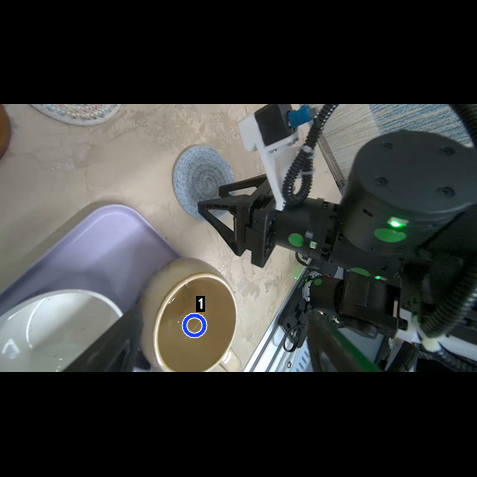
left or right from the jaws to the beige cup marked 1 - Left
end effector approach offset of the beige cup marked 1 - 0.083 meters
